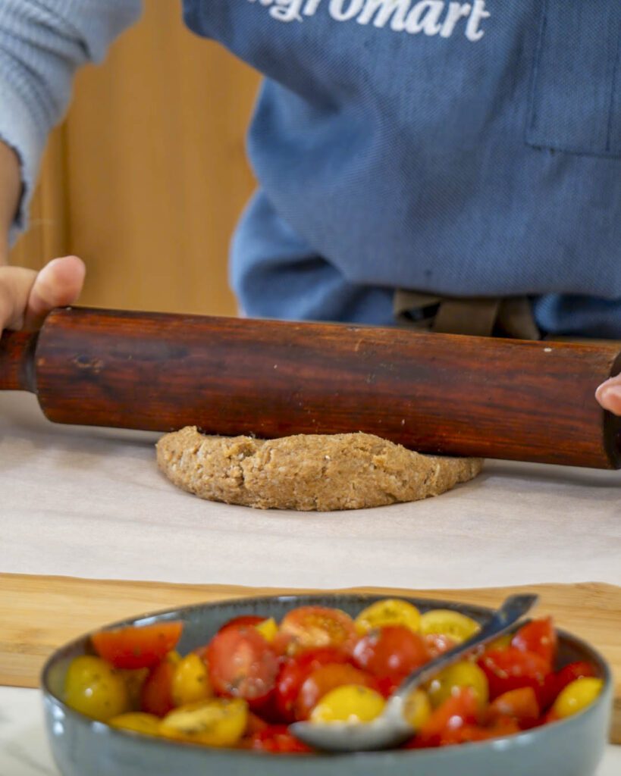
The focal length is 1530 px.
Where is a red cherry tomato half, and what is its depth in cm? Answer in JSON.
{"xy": [136, 644], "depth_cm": 55.7}
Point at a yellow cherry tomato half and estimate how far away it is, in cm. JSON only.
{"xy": [207, 722], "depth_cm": 50.0}
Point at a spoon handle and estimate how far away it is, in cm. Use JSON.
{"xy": [476, 640], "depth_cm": 53.0}
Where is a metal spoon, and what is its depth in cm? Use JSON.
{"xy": [396, 705], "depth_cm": 49.1}
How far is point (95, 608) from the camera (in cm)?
76.4
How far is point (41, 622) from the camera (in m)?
0.747
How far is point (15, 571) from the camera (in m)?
0.821
